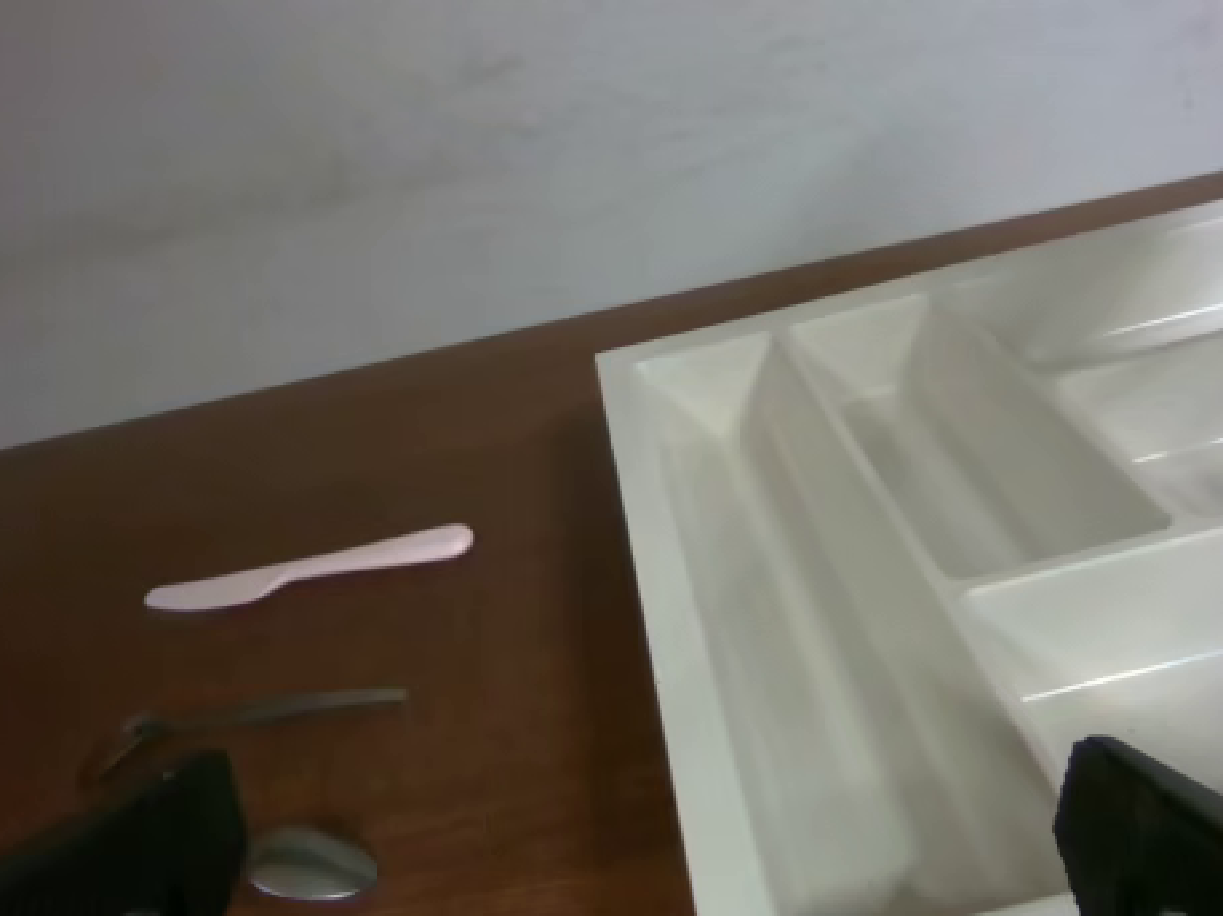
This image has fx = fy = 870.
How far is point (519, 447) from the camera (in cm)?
48.1
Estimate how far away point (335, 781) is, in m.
0.317
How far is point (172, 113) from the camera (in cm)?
52.0
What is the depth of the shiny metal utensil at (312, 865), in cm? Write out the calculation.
Real size ≈ 2.2 cm
Endpoints: (312, 829), (312, 898)
Size in pixels = 898 - 829 = 69 px
Distance from the camera = focal length × real size / size in pixels = 870 × 2.2 / 69 = 27.7 cm
